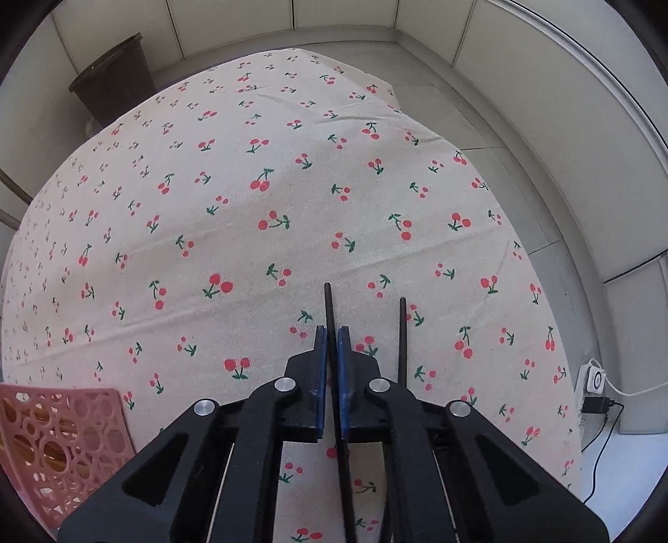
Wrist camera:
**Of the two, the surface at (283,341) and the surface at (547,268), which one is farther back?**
The surface at (547,268).

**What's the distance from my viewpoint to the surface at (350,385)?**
About 82mm.

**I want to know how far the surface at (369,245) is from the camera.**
About 142mm.

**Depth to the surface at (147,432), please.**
About 101mm.

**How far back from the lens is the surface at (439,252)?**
About 143mm.

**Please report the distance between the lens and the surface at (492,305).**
About 133mm.

